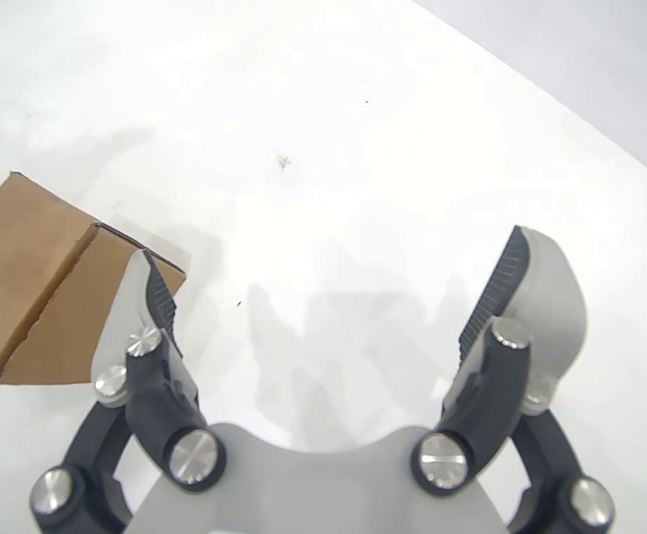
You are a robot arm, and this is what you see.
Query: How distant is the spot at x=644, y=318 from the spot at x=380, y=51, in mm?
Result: I get 253 millimetres.
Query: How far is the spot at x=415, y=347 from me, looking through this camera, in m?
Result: Depth: 0.196 metres.
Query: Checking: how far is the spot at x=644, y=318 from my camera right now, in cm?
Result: 18.4 centimetres from the camera.
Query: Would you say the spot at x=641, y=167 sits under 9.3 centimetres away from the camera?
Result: No
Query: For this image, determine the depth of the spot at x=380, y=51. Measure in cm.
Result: I'd estimate 25.8 centimetres.
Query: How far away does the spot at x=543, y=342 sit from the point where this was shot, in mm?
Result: 74 millimetres.
